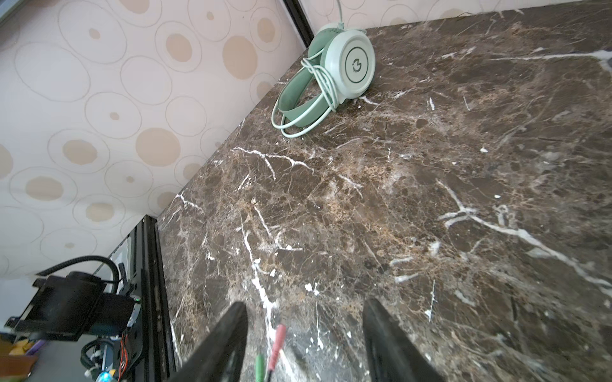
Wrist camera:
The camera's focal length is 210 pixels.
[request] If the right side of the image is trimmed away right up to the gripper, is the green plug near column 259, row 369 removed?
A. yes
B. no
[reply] B.
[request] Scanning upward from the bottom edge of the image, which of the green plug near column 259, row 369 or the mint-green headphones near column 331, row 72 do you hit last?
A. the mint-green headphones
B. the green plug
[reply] A.
